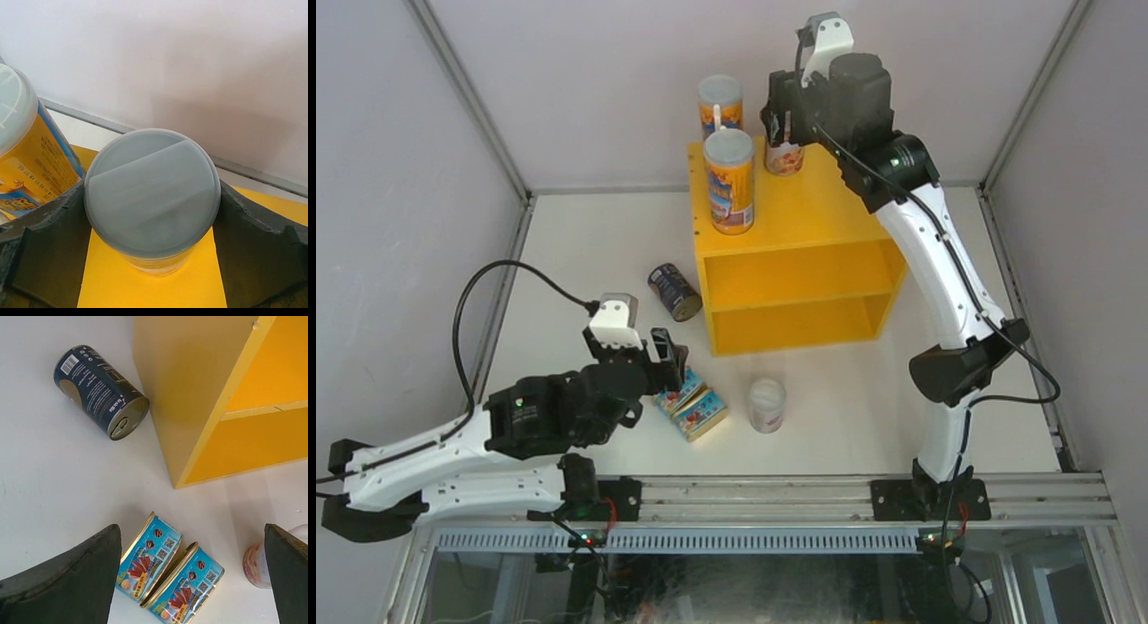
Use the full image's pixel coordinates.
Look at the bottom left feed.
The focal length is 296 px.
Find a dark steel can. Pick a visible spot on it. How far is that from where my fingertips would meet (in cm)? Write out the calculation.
Where the fingertips would meet: pixel (192, 533), depth ~ 14.9 cm
Dark steel can: pixel (101, 391), depth ~ 36.7 cm
Forward = object depth - fingertip depth = 36.7 - 14.9 = 21.8 cm
Right of the fingertips ~ -11.7 cm
Down from the fingertips ~ -15.0 cm
Total distance = sqrt(forward**2 + right**2 + down**2) = sqrt(21.8**2 + (-11.7)**2 + (-15.0)**2) = 28.9 cm
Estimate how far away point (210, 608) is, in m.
0.386
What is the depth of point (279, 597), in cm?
12.5
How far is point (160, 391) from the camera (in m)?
0.377
